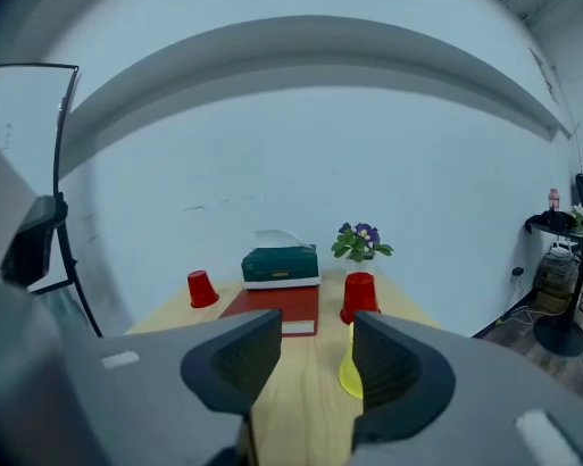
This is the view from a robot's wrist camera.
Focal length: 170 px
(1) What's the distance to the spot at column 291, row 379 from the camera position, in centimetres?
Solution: 18.3 cm
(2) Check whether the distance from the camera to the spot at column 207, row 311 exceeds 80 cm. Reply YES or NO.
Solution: NO
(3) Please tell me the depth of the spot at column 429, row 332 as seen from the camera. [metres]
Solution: 0.061 m
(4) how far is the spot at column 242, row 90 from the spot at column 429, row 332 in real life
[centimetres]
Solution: 68.5 cm
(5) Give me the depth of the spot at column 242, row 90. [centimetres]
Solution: 45.6 cm
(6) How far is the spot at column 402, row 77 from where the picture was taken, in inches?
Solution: 16.3 in
